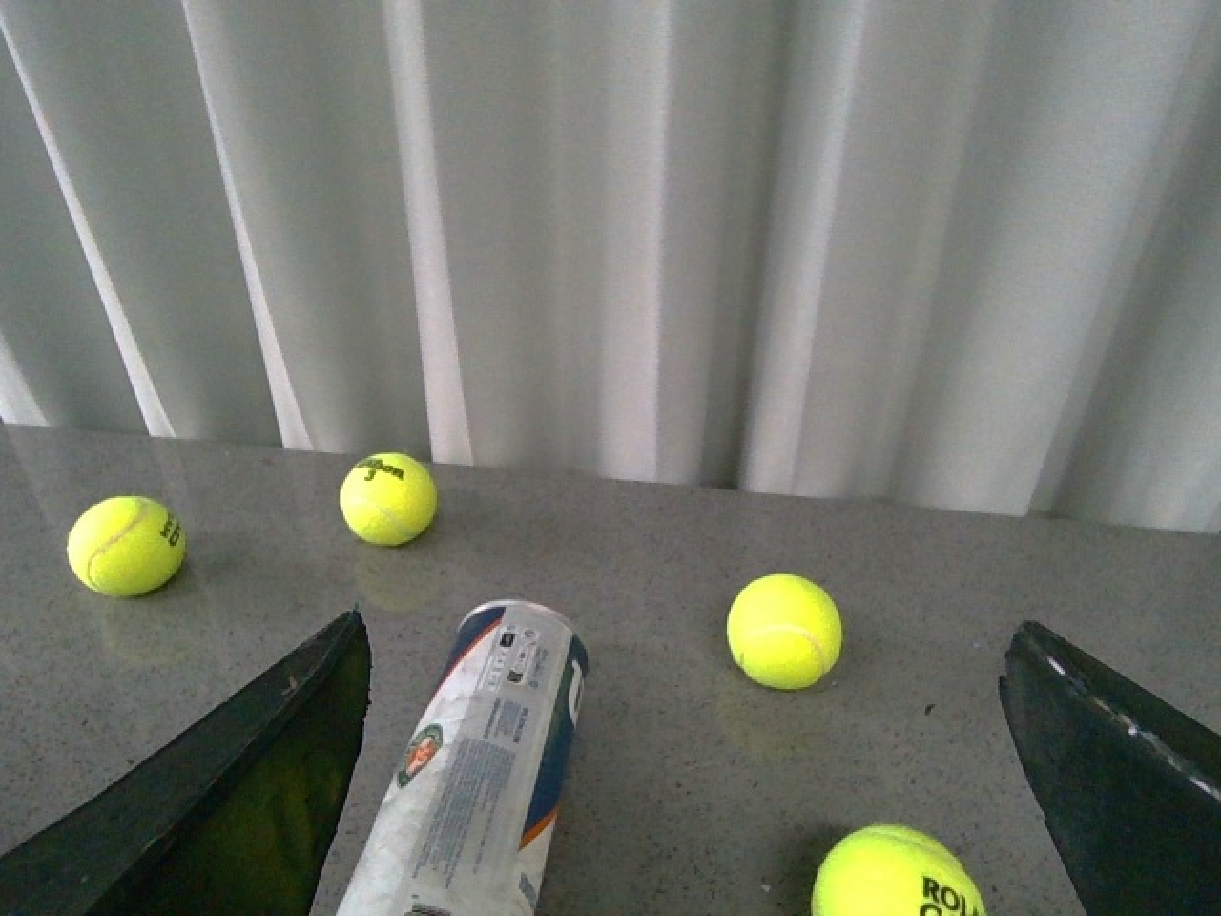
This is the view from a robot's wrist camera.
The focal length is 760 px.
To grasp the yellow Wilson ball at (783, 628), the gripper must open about 65 mm.
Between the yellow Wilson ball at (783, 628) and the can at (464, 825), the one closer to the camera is the can.
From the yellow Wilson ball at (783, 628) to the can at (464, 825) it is 206 mm.
